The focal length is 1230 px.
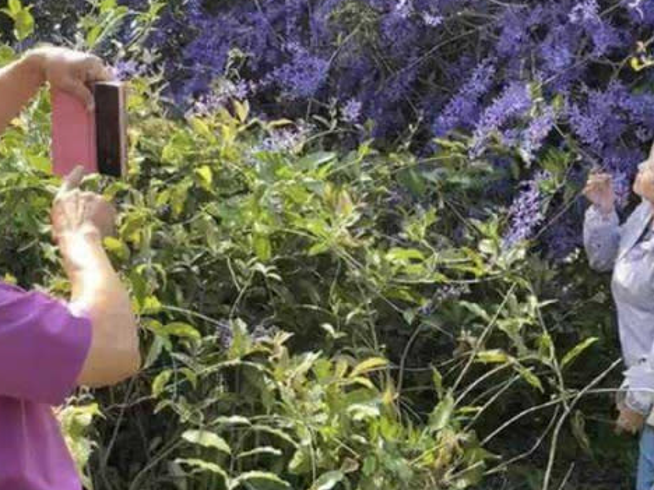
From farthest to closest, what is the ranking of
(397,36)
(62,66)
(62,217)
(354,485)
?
1. (397,36)
2. (354,485)
3. (62,66)
4. (62,217)

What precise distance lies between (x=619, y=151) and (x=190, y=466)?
172 centimetres

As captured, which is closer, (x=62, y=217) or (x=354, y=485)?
(x=62, y=217)

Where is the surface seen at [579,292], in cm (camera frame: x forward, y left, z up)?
(401, -81, -15)

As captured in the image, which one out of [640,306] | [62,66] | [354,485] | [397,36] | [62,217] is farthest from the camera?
[397,36]

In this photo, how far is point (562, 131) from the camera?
374 cm

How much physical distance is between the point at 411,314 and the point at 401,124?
129 cm

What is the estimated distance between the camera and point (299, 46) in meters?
4.21

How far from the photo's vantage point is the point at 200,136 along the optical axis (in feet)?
10.4

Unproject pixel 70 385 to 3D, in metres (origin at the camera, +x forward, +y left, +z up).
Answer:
(1.66, 0.35, -0.19)

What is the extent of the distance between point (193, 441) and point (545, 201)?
1371 millimetres

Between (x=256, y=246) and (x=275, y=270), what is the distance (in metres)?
0.17

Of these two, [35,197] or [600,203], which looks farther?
[600,203]

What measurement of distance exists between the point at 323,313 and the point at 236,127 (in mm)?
574

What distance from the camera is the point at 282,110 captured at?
433 cm

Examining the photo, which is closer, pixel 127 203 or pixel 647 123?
pixel 127 203

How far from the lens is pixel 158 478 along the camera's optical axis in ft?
9.21

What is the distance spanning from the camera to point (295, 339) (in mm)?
3085

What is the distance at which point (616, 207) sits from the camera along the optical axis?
3836 millimetres

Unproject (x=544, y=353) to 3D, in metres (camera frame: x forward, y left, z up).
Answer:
(2.95, -0.51, -0.26)

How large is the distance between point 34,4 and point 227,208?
7.04 feet

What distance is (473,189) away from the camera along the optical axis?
3.82 meters

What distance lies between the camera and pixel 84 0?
15.4 feet
